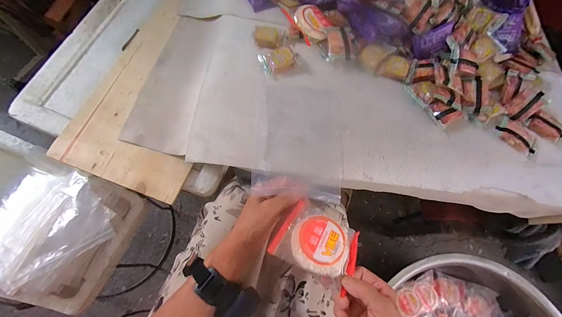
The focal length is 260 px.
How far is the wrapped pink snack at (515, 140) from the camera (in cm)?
44.6
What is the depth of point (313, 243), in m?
0.338
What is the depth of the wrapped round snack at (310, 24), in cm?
48.7
